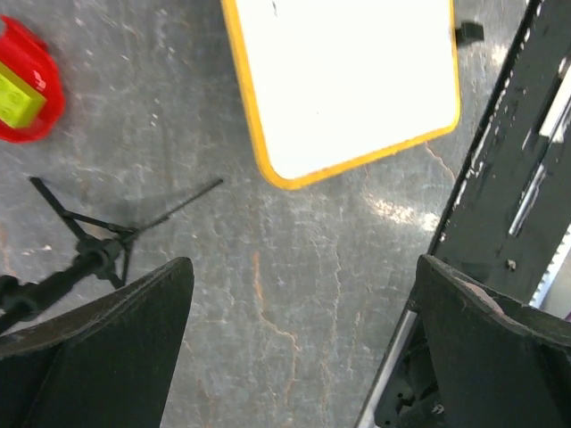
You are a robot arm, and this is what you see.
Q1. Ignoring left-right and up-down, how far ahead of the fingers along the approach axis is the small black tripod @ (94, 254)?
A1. About 9.9 centimeters.

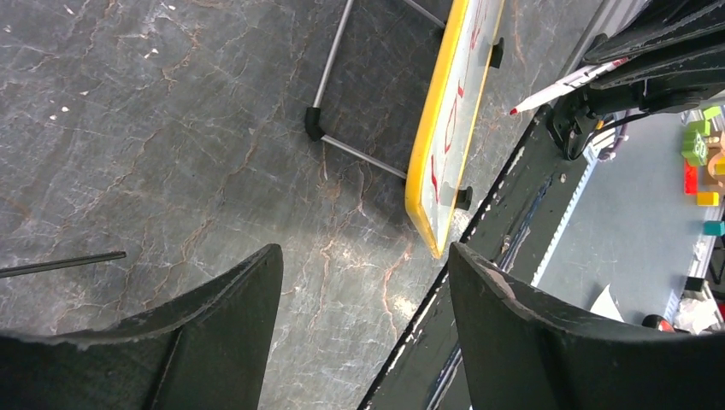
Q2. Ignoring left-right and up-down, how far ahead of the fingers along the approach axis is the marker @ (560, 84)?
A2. About 12.9 centimeters.

